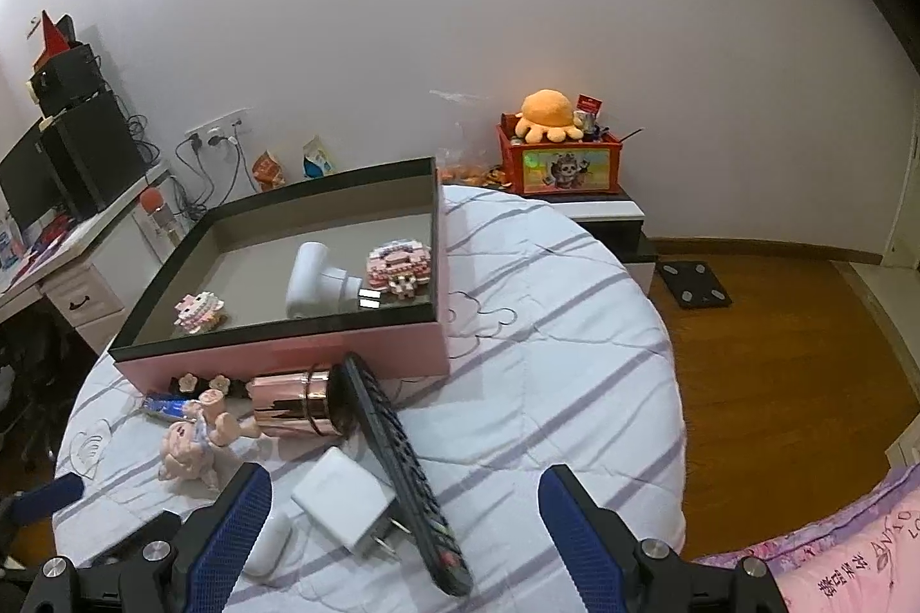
<question>which of the rose-gold cylinder at (x=300, y=402) and the box at (x=240, y=254) does the camera see from farther away</question>
<answer>box</answer>
